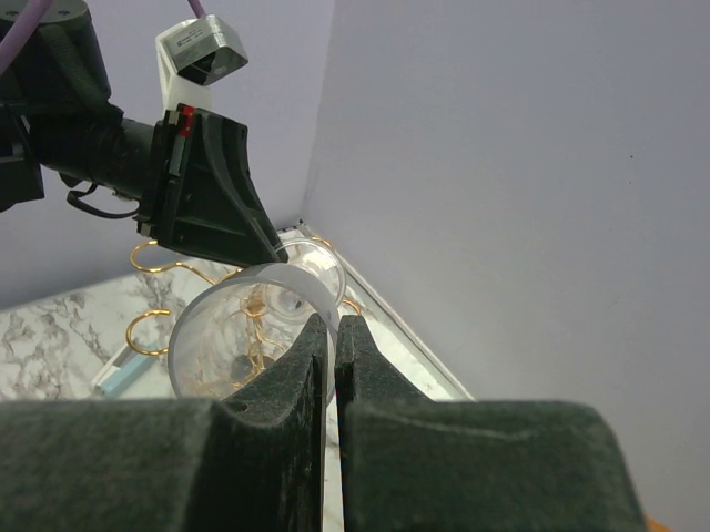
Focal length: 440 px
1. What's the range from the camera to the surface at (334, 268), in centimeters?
34.3 centimeters.
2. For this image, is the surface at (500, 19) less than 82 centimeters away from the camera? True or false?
True.
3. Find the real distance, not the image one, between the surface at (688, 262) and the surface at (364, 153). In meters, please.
0.562 meters.
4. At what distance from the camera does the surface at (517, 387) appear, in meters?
0.741 meters.
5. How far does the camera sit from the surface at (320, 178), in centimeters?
99.8 centimeters.
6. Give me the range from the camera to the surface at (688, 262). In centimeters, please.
49.5 centimeters.
